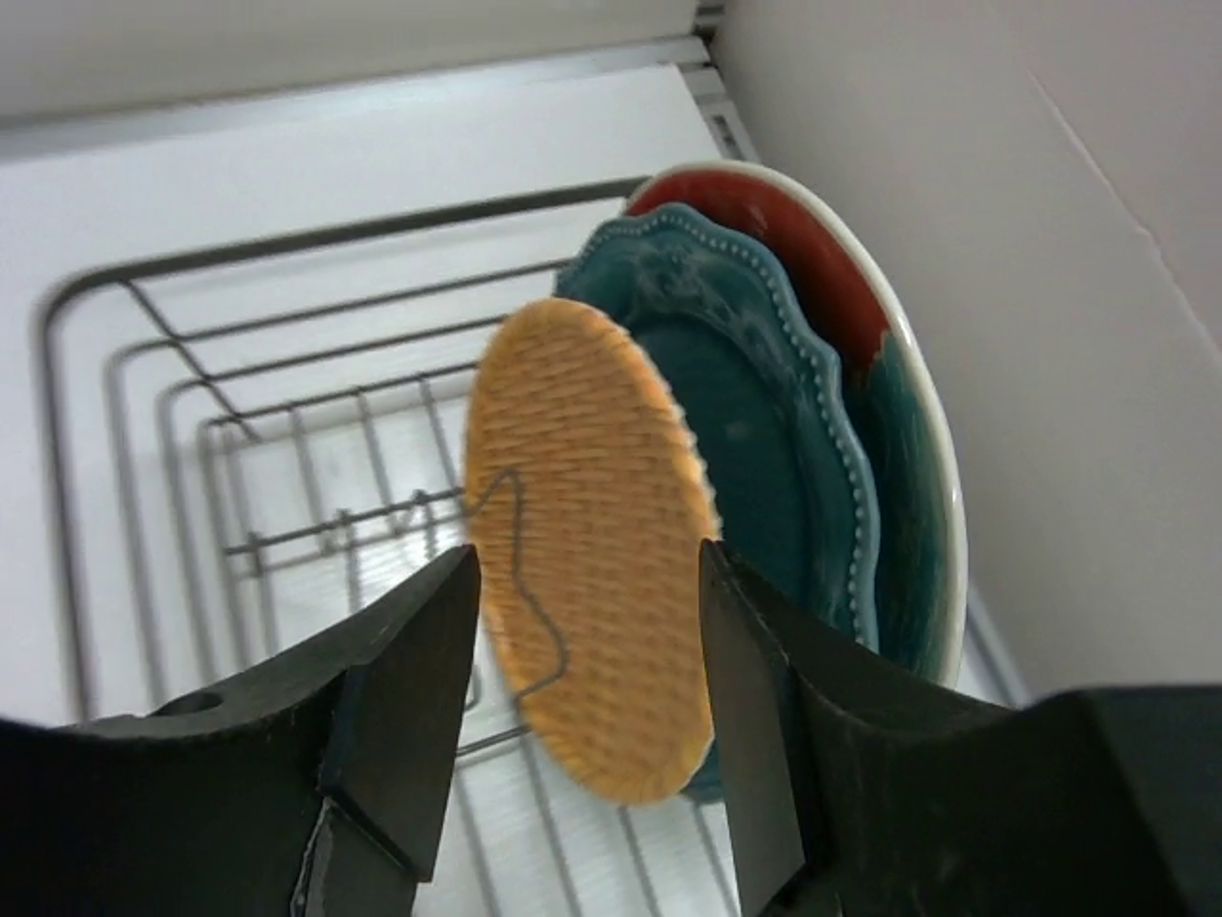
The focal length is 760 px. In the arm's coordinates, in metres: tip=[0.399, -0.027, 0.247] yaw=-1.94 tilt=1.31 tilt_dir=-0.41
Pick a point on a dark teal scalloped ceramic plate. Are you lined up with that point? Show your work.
Dark teal scalloped ceramic plate: at (694, 287)
Where the gripper would land if lowered straight down: (556, 676)
Error right in the picture ≈ 0.036 m
Error up in the picture ≈ 0.103 m
Picture right, in the arm's axes = (cos(yaw), sin(yaw)) = (cos(-1.94), sin(-1.94)) = (-0.361, -0.933)
Picture up, in the arm's axes = (-sin(yaw), cos(yaw)) = (0.933, -0.361)
Move = error right · picture right + error up · picture up = 0.036 · (-0.361, -0.933) + 0.103 · (0.933, -0.361) = (0.083, -0.071) m
Goal = tip + move = (0.399, -0.027) + (0.083, -0.071) = (0.482, -0.098) m
Distance to move = √(0.083² + (-0.071)²) = 0.109 m
Lined up (within 0.02 m)? 0.109 ≥ 0.02, so no
